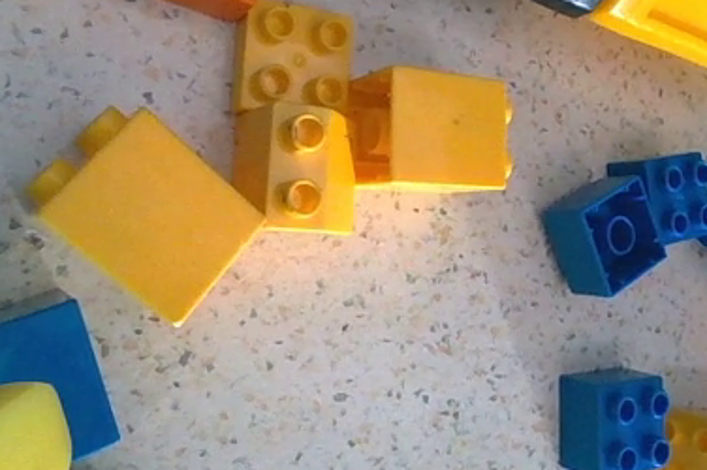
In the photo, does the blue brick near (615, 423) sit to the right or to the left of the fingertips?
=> right
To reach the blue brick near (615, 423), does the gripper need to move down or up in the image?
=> down
